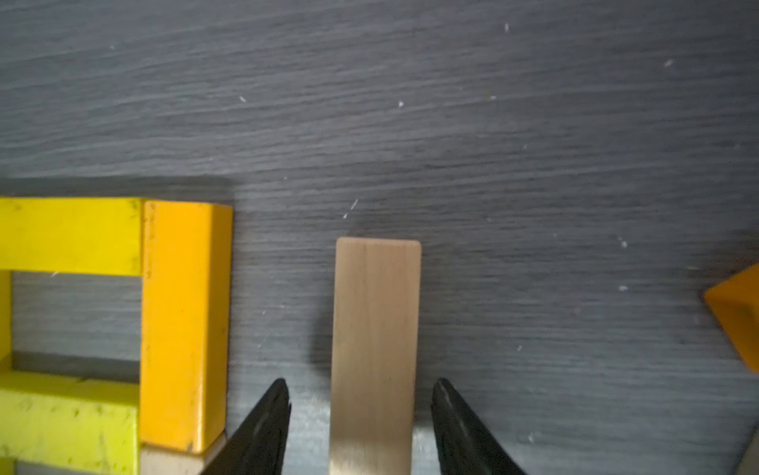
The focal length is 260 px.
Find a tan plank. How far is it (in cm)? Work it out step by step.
Location: (374, 350)
Opposite edges: (332, 355), (416, 359)
Size in pixels = √((416 − 332)² + (359 − 355)²) = 84 px
Actual size ≈ 2.9 cm
Depth = focal length × actual size ÷ size in pixels = 260 × 2.9 ÷ 84 = 9.0 cm
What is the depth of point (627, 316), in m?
0.091
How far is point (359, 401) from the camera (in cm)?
9.1
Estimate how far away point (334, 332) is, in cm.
9.1
